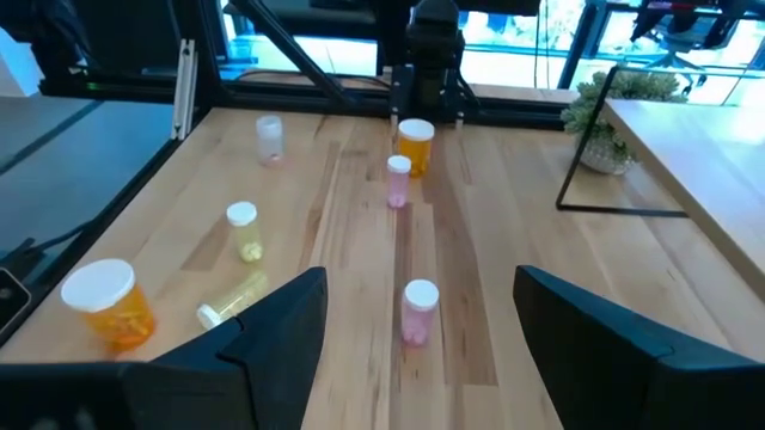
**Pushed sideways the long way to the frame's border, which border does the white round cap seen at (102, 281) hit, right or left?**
right

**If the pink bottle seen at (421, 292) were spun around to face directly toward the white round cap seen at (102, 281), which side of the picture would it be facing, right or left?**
left

